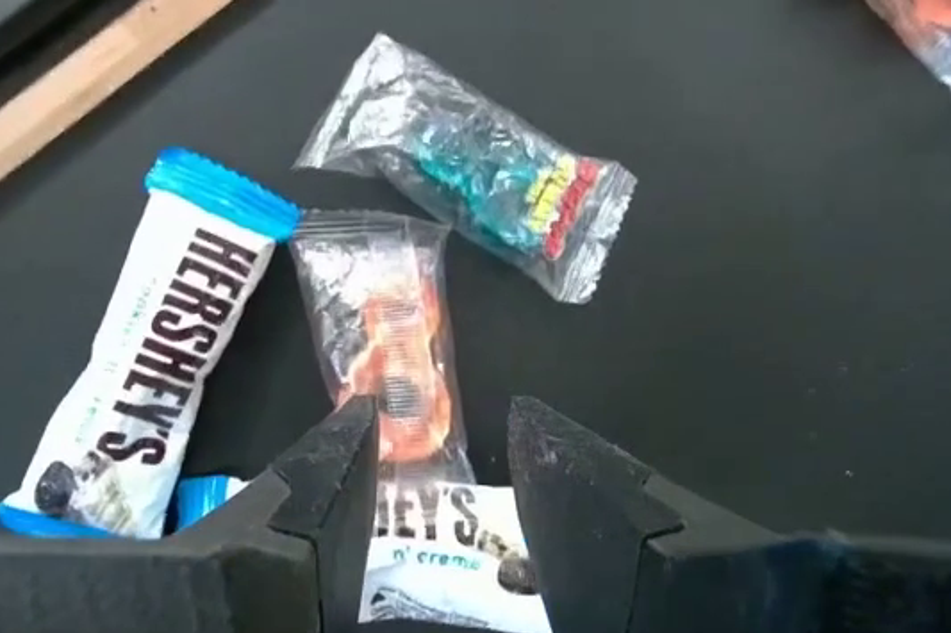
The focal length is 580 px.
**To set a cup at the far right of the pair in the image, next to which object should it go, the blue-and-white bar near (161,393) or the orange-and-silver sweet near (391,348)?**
The orange-and-silver sweet

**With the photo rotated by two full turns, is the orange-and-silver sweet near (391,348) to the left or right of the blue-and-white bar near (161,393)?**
Right

